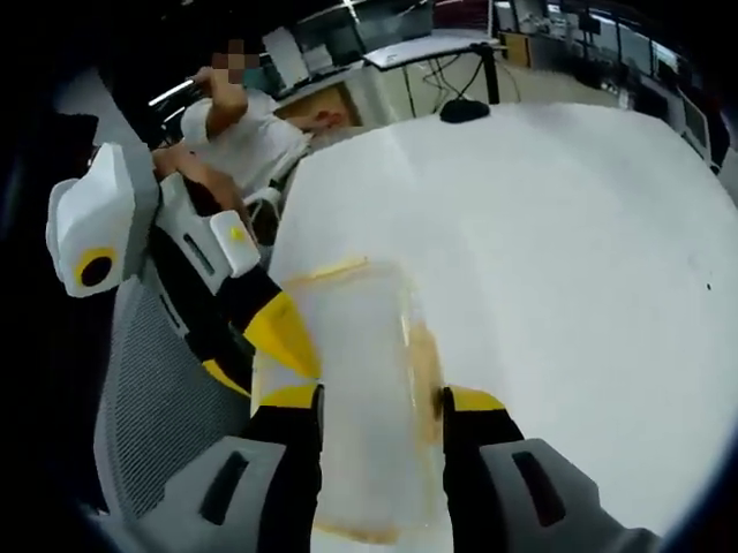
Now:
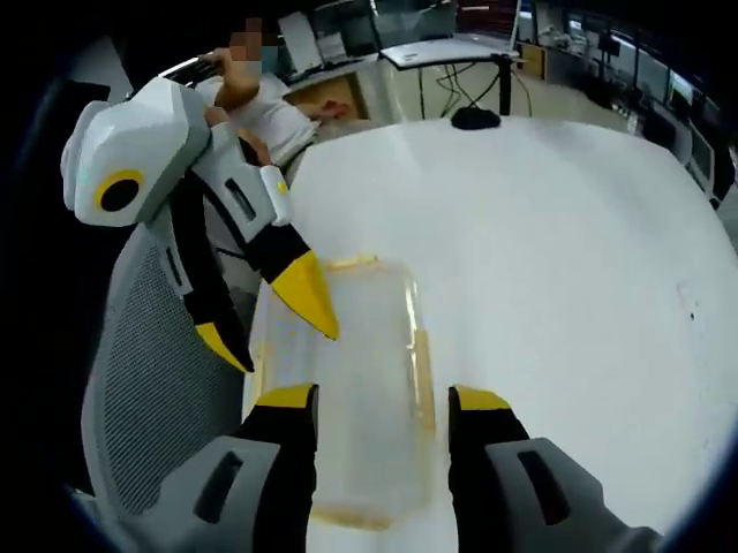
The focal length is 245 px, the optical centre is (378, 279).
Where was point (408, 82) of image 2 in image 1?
[396, 84]
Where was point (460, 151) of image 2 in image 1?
[449, 145]
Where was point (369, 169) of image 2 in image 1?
[359, 174]
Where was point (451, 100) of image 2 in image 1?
[440, 96]
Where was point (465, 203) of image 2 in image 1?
[457, 196]
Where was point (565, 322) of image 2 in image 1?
[573, 310]
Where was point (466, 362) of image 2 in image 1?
[467, 363]
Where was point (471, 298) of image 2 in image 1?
[468, 295]
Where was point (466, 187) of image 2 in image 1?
[457, 180]
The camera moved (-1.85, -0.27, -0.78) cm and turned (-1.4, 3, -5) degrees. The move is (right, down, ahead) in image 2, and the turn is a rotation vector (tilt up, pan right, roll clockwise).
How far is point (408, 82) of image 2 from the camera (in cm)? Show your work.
Match in image 1: (396, 84)
Lens distortion: too large to triangulate
Depth ≈ 154.6 cm
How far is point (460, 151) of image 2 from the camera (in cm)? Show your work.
Match in image 1: (449, 145)
Lens distortion: too large to triangulate
Depth ≈ 33.4 cm
